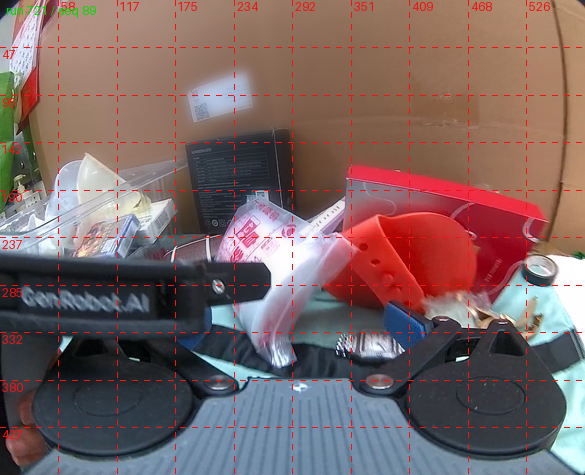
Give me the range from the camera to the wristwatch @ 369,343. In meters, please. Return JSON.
{"answer_m": 0.177}
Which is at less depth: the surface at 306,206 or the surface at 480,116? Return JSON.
{"answer": "surface at 480,116"}
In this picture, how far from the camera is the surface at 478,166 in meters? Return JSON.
{"answer_m": 0.235}
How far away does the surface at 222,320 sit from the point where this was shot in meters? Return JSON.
{"answer_m": 0.222}
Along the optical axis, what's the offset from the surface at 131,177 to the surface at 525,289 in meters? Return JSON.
{"answer_m": -0.134}
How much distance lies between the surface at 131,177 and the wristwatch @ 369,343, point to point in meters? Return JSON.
{"answer_m": 0.355}
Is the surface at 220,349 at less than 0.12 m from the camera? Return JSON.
{"answer": false}
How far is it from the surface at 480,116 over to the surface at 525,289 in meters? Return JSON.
{"answer_m": 0.175}
